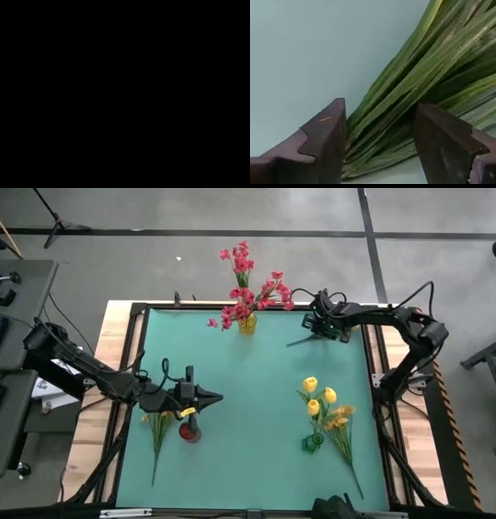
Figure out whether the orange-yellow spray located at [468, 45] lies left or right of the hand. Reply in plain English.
To line up with the orange-yellow spray located at [468, 45], the gripper must shift right.

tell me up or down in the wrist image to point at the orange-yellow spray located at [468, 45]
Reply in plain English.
In image space, the end effector points at the orange-yellow spray located at [468, 45] after moving up.

